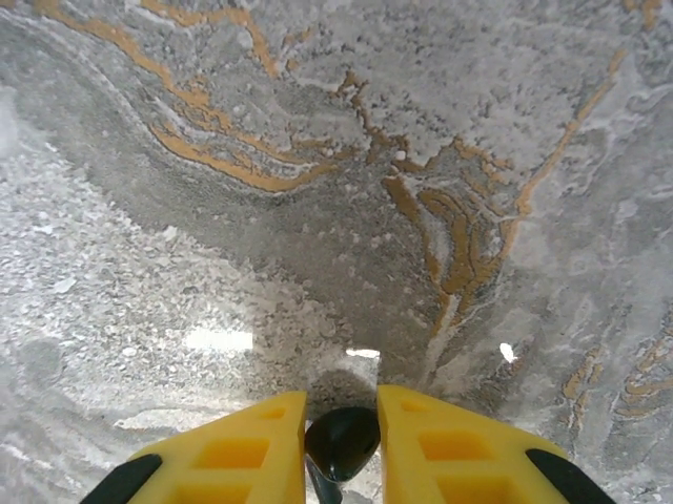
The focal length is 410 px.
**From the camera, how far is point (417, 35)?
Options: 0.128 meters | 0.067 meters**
0.067 meters

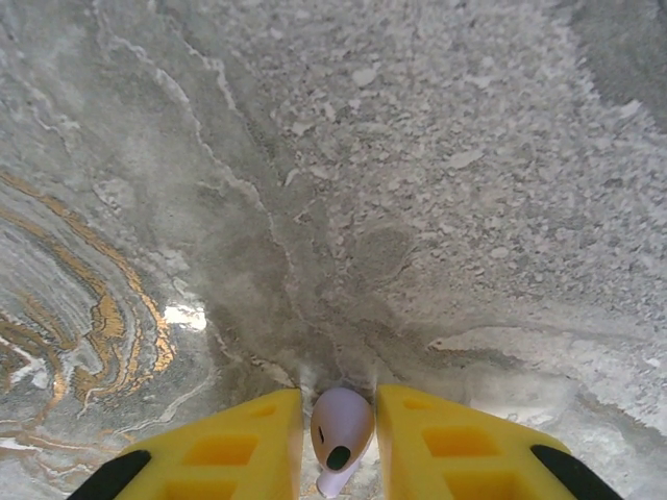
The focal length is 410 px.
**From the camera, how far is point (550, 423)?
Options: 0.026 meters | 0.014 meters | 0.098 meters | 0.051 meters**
0.098 meters

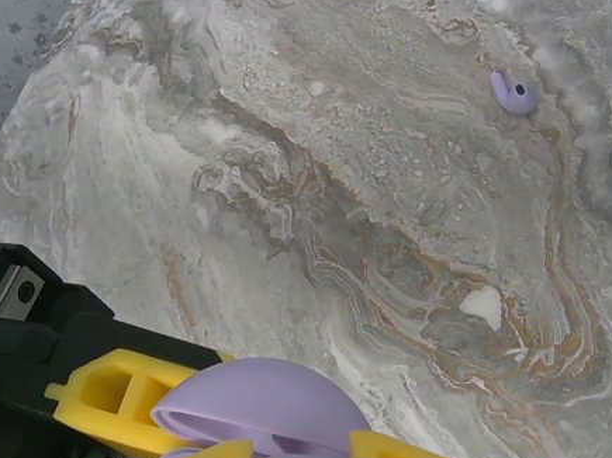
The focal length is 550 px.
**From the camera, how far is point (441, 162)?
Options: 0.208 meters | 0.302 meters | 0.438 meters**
0.302 meters

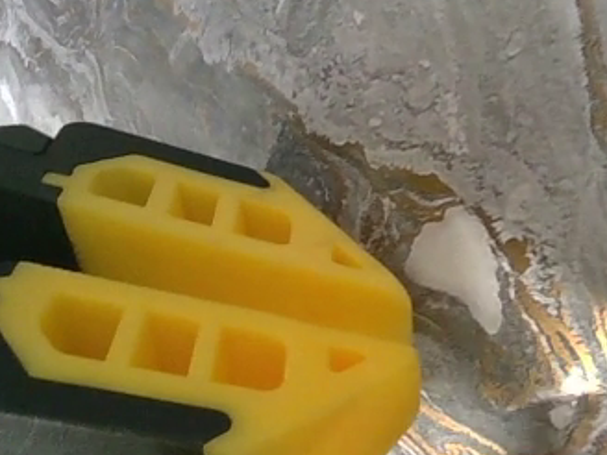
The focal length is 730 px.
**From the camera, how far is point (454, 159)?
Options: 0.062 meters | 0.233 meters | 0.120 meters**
0.120 meters

